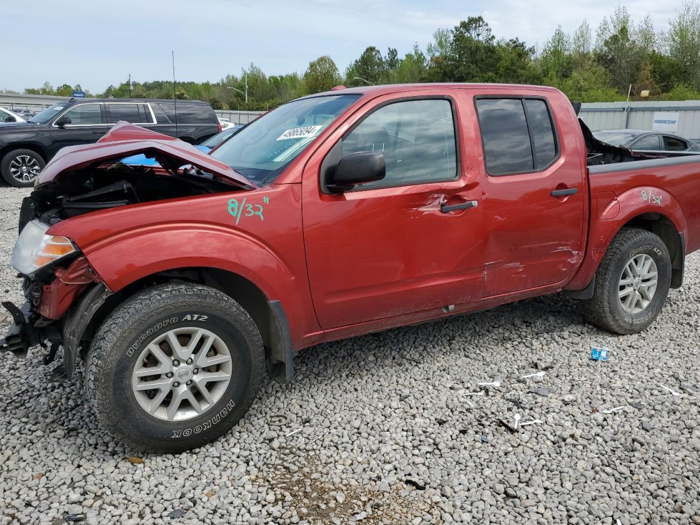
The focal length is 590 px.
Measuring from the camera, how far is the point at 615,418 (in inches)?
133

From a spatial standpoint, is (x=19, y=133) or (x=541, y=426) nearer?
(x=541, y=426)

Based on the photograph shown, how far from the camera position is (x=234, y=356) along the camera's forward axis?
9.97 feet

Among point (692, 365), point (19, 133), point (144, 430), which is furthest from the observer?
point (19, 133)

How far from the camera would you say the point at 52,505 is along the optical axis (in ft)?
8.76

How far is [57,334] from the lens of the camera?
3.06m

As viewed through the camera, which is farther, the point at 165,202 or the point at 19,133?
the point at 19,133

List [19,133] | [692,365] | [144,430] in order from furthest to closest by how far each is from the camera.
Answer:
1. [19,133]
2. [692,365]
3. [144,430]

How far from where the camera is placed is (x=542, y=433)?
3243mm

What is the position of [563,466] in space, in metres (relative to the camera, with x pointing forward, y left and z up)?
(2.94, -1.08, -1.03)

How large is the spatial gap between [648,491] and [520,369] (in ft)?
4.48

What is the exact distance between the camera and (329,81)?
71187mm

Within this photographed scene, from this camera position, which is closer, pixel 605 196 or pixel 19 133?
pixel 605 196

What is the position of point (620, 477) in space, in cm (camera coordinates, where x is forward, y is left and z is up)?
(284, -132, -105)

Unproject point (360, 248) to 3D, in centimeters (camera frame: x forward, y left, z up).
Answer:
(330, -6, 8)

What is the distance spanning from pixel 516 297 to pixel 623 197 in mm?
1149

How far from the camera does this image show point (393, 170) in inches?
136

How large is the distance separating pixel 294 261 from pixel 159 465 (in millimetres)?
1233

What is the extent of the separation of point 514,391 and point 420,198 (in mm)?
1386

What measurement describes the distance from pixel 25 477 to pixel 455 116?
3.08m

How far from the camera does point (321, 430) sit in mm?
3327

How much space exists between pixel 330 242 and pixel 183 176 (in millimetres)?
910

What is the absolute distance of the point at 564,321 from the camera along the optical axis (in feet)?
16.0
